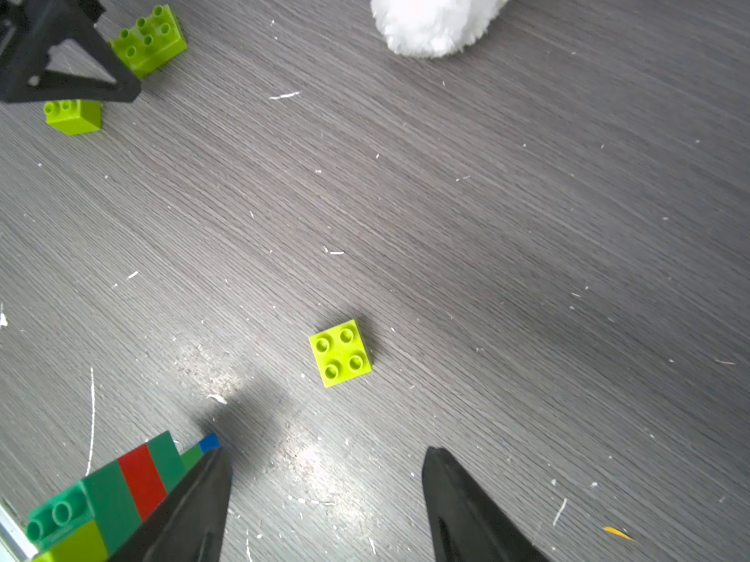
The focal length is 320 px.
1. Tell me the gap between the fingertips and the small lime brick near (75, 115). Measure in cm.
31
2. Tell me the gap between the fingertips and the green brick near (338, 348). Measure in cm.
10
3. Tell me the gap between the fingertips and the matte grey wood grain. Measure in cm.
20
4. Tell me the gap between the fingertips and the red block. Measure in cm.
12
